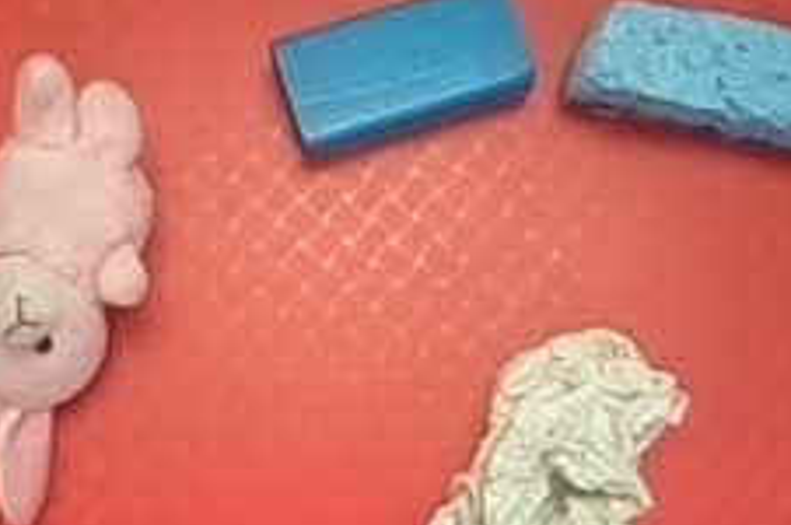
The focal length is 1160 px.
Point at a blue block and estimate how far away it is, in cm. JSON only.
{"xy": [404, 68], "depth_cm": 29.2}
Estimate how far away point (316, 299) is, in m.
0.30
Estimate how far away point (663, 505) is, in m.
0.29
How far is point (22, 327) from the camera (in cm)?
26.9
